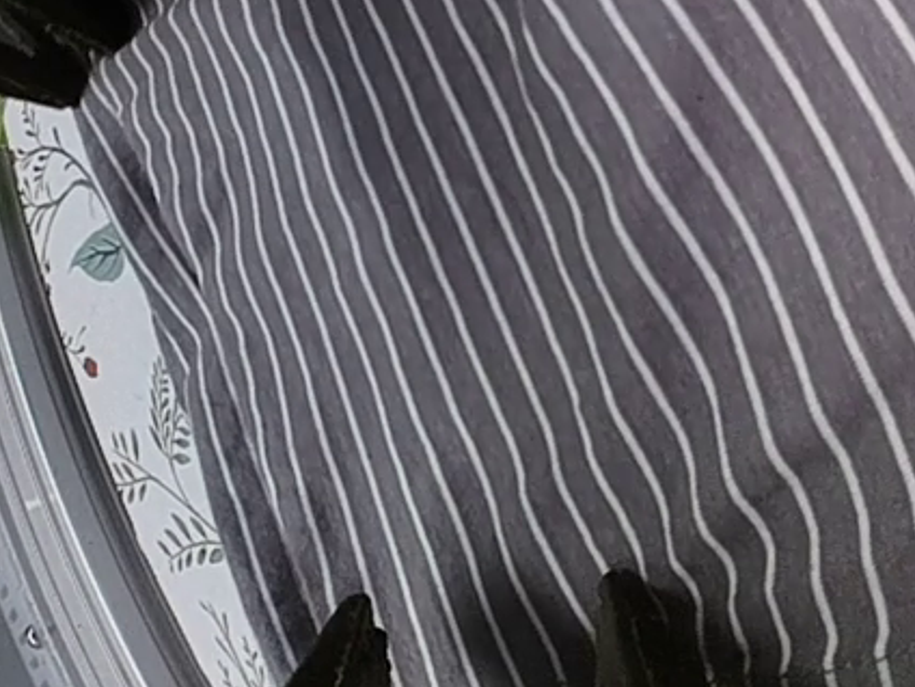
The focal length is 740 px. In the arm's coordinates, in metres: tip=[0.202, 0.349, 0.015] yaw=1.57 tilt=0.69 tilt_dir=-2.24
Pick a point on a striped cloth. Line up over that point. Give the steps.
Striped cloth: pixel (631, 141)
Going straight down, the gripper lands at: (534, 589)
Offset right in the image ≈ 0.015 m
Offset up in the image ≈ 0.065 m
Image right, in the arm's axes = (cos(yaw), sin(yaw)) = (cos(1.57), sin(1.57)) = (0.001, 1.000)
Image up, in the arm's axes = (-sin(yaw), cos(yaw)) = (-1.000, 0.001)
Move = offset right · image right + offset up · image up = 0.015 · (0.001, 1.000) + 0.065 · (-1.000, 0.001) = (-0.065, 0.015) m
Target = tip + move = (0.202, 0.349) + (-0.065, 0.015) = (0.137, 0.364) m
Distance to move = √((-0.065)² + 0.015²) = 0.067 m
Lined up before moving (within 0.02 m)? 0.067 ≥ 0.02, so no
